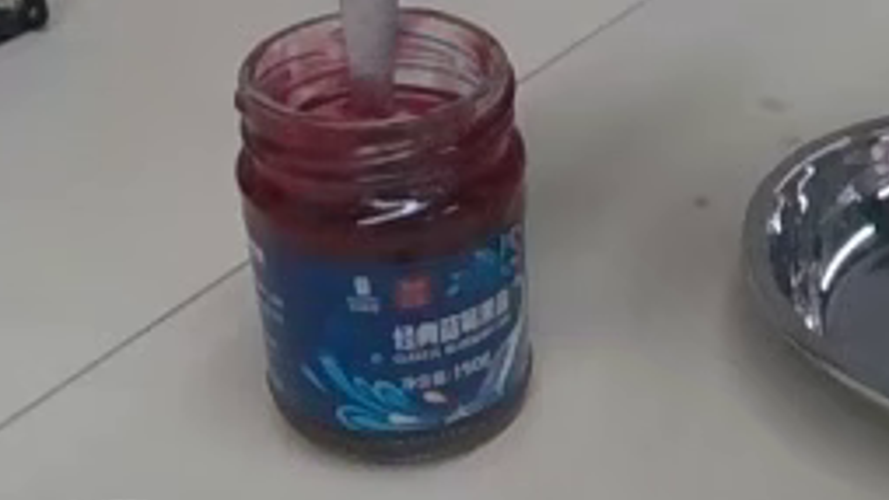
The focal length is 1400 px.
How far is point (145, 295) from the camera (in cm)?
34.4
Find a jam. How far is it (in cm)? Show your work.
Position in the image: (379, 208)
Endpoints: (248, 240), (521, 230)
Size in pixels = √((521 − 248)² + (240 − 230)²) = 273 px
Real size ≈ 5.2 cm
Distance from the camera = focal length × real size / size in pixels = 1400 × 5.2 / 273 = 26.7 cm
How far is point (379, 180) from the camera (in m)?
0.249
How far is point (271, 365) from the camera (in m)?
0.294
